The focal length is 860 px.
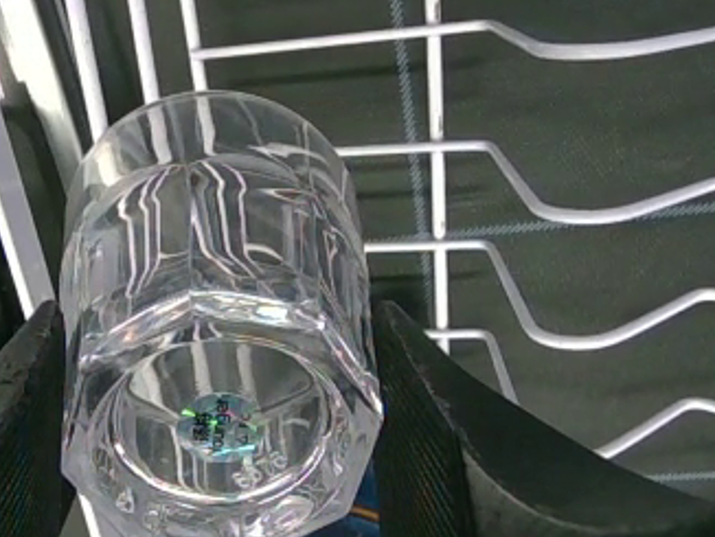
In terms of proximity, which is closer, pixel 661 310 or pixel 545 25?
pixel 545 25

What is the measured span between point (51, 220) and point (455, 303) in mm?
131

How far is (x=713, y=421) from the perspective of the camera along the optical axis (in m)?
0.301

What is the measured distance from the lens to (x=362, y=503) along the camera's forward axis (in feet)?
0.740

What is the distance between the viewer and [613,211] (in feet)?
0.867

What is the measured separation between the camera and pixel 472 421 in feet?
0.328

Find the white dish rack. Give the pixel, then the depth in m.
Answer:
[459,31], 0.232 m

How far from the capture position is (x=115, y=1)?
0.771 ft

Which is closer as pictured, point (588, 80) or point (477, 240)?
point (588, 80)

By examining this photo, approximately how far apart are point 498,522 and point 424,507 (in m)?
0.028

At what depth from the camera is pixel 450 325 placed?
0.936ft

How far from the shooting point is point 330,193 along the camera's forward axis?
15.6 centimetres

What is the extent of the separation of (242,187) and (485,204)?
135 mm

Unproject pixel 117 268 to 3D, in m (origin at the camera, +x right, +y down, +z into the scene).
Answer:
(-0.037, 0.000, 0.131)

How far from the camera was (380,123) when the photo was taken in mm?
251

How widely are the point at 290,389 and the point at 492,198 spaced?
0.149 m

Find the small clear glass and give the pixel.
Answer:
(222, 329)

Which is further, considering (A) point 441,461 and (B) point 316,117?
(B) point 316,117

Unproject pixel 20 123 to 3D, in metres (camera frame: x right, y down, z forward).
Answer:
(-0.104, -0.045, 0.255)
